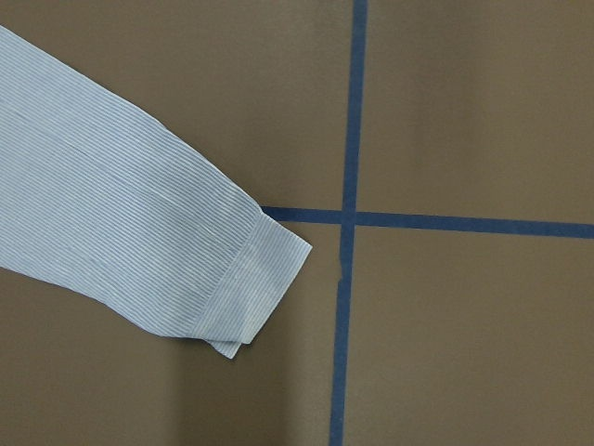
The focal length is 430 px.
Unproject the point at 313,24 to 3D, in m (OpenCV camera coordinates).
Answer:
(0.011, -0.140, 0.304)

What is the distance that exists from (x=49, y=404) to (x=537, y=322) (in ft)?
1.20

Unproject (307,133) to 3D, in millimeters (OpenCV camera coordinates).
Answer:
(7, -63, 307)

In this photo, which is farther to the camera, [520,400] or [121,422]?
[121,422]

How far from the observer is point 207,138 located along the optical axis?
1.028ft

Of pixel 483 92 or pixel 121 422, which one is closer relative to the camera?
pixel 483 92

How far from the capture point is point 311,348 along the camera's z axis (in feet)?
1.02

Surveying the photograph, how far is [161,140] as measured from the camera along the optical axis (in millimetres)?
316

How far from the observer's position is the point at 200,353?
12.54 inches

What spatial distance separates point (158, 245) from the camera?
0.32 meters

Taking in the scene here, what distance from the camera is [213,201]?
0.31 m

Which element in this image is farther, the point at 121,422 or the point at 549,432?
the point at 121,422

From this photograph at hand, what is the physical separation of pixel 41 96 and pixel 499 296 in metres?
0.37

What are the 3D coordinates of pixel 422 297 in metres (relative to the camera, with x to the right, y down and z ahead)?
(0.088, 0.054, 0.303)

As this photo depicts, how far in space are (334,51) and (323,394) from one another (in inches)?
9.67

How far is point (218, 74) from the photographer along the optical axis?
1.019 ft

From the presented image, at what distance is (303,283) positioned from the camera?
311 mm

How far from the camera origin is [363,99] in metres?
0.30

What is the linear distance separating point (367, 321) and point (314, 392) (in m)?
0.07

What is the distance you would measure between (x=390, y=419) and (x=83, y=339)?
0.24 metres

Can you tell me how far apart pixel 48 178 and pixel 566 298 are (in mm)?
384
